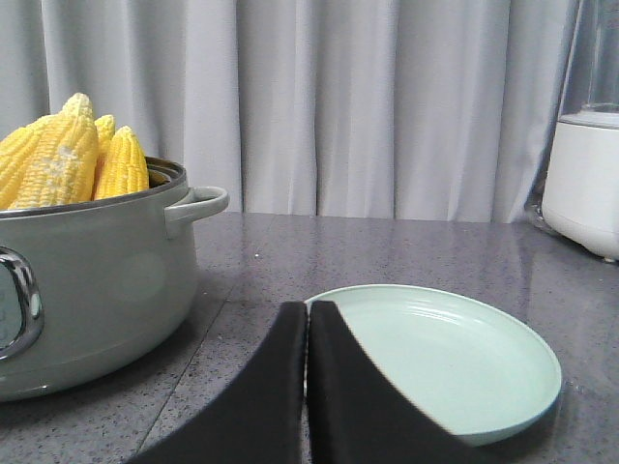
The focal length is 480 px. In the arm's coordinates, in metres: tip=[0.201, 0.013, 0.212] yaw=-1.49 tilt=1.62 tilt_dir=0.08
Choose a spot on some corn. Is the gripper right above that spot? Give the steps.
Corn: pixel (69, 155)
Spot straight below the gripper: below the image
Gap right in the image ≈ -0.184 m
Gap up in the image ≈ 0.274 m
Image right, in the arm's axes = (cos(yaw), sin(yaw)) = (cos(-1.49), sin(-1.49)) = (0.081, -0.997)
Image up, in the arm's axes = (-sin(yaw), cos(yaw)) = (0.997, 0.081)
Move = gap right · image right + gap up · image up = -0.184 · (0.081, -0.997) + 0.274 · (0.997, 0.081) = (0.258, 0.206) m
New position = tip + move = (0.201, 0.013) + (0.258, 0.206) = (0.459, 0.219) m
Length of the move = √(0.258² + 0.206²) = 0.330 m
Lined up (within 0.02 m)? 0.330 ≥ 0.02, so no
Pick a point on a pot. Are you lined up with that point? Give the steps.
Pot: pixel (87, 291)
Spot straight below the gripper: below the image
Gap right in the image ≈ -0.131 m
Gap up in the image ≈ 0.170 m
Image right, in the arm's axes = (cos(yaw), sin(yaw)) = (cos(-1.49), sin(-1.49)) = (0.081, -0.997)
Image up, in the arm's axes = (-sin(yaw), cos(yaw)) = (0.997, 0.081)
Move = gap right · image right + gap up · image up = -0.131 · (0.081, -0.997) + 0.170 · (0.997, 0.081) = (0.159, 0.144) m
New position = tip + move = (0.201, 0.013) + (0.159, 0.144) = (0.360, 0.157) m
Length of the move = √(0.159² + 0.144²) = 0.215 m
Lined up (within 0.02 m)? 0.215 ≥ 0.02, so no
